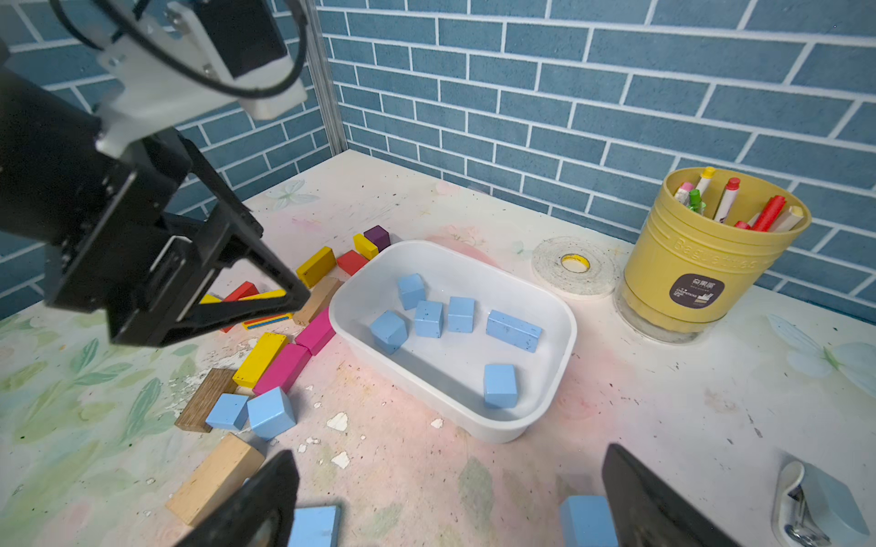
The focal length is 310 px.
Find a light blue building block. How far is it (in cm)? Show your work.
Pixel: (506, 327)
Edge pixels: (487, 321), (538, 341)
Apparent span = √((538 − 487)² + (341 − 321)²) = 55 px
Real span ≈ 6.1 cm
Distance from the camera = focal length × real span / apparent span = 310 × 6.1 / 55 = 34.4 cm
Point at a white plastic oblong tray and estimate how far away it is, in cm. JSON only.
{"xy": [436, 367], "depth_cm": 35.8}
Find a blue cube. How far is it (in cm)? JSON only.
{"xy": [500, 379], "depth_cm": 31.3}
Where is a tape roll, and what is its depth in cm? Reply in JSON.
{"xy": [573, 266], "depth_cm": 46.7}
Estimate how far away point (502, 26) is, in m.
0.461
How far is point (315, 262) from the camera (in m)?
0.442
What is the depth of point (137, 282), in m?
0.156
